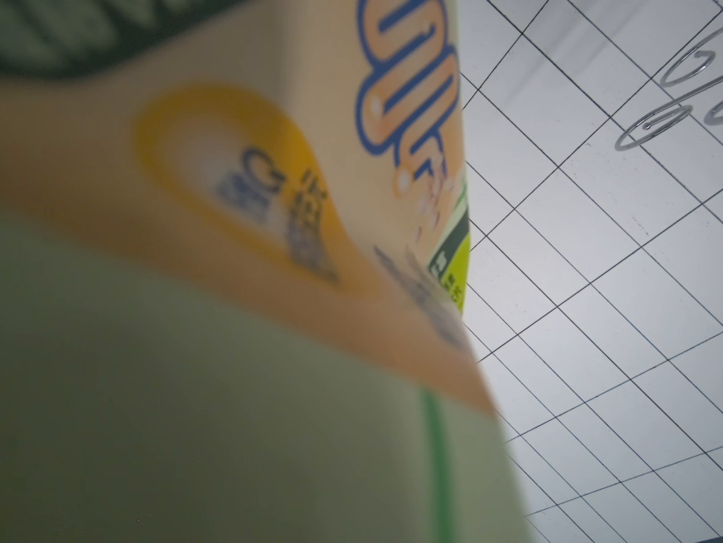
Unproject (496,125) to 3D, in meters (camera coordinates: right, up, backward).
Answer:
(0.199, 0.200, -0.445)

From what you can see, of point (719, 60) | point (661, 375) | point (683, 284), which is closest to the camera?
point (719, 60)

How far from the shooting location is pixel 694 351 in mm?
450

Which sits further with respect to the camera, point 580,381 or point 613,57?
point 580,381

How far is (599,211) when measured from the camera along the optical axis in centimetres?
43.4

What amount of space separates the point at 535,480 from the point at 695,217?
1.737 ft

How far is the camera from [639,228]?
1.392 ft

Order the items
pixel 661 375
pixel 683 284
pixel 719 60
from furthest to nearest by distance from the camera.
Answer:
pixel 661 375
pixel 683 284
pixel 719 60

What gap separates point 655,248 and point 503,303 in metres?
0.213

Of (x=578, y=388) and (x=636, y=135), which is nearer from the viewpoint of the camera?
(x=636, y=135)

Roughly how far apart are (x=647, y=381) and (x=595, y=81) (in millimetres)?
434

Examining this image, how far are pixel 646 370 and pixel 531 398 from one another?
0.179 m

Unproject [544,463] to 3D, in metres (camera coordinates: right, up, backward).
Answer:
(0.366, -0.357, -0.607)

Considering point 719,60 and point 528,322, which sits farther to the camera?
point 528,322

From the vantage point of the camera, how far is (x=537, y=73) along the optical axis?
16.10 inches

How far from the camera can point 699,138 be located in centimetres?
37.4

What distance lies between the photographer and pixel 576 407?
0.544 meters

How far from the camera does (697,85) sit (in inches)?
14.36

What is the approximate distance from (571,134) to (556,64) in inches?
3.38

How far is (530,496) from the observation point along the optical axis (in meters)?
0.643

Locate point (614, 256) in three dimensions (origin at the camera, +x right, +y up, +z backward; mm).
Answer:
(373, 21, -445)

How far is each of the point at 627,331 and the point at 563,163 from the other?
0.266 metres

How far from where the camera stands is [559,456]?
58.9cm
